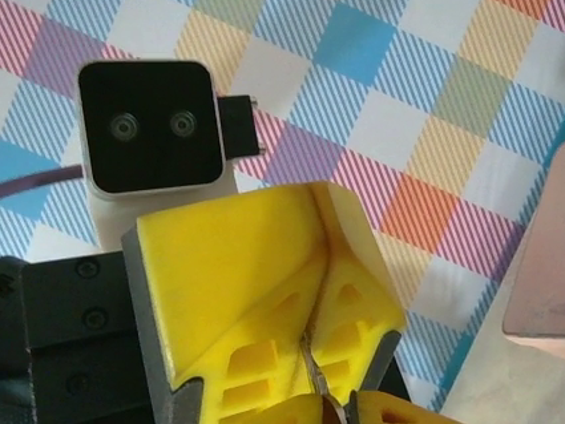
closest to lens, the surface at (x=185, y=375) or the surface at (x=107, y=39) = The surface at (x=185, y=375).
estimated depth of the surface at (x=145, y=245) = 10.1 centimetres.
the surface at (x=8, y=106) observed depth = 74.0 centimetres.
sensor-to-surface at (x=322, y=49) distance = 70.6 centimetres.
